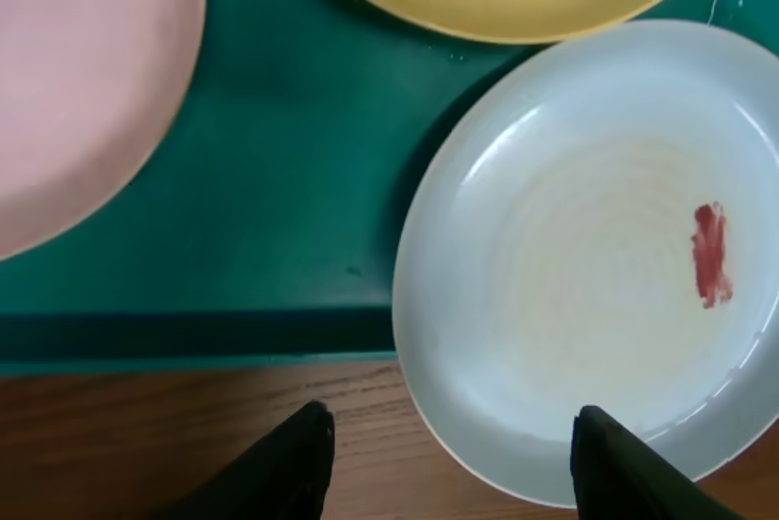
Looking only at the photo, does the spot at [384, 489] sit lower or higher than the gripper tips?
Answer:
Lower
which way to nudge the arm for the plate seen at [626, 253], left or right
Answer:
Right
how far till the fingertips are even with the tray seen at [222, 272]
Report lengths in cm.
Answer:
Approximately 8.1 centimetres
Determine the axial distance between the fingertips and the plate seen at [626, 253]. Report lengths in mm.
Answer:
Approximately 101 millimetres
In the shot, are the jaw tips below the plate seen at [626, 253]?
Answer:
Yes
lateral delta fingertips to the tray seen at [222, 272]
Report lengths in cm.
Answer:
Left: 8.4 centimetres
